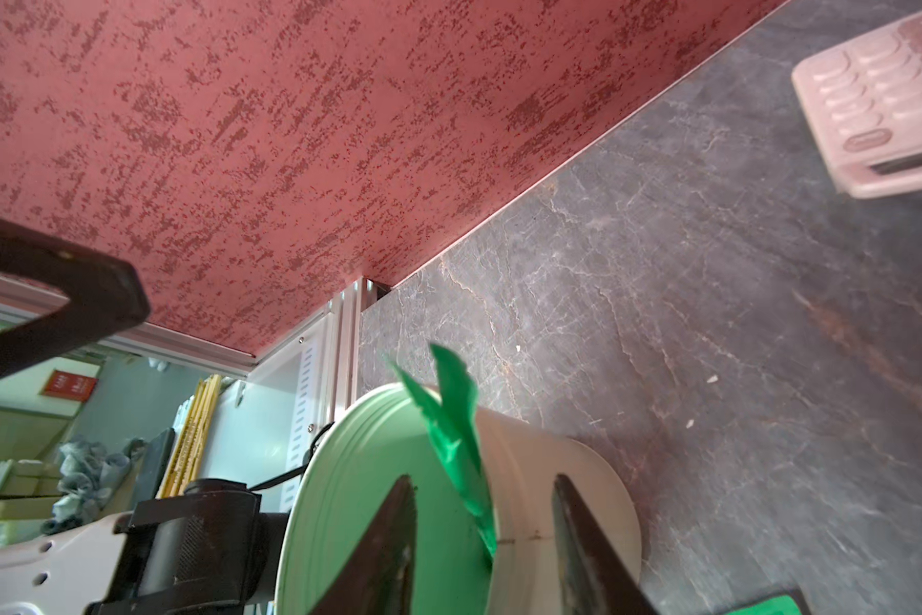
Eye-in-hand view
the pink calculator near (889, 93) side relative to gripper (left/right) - Right
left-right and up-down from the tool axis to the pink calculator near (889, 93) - Right: 0.23 metres, up: 0.10 metres
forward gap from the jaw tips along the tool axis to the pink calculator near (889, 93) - 0.16 metres
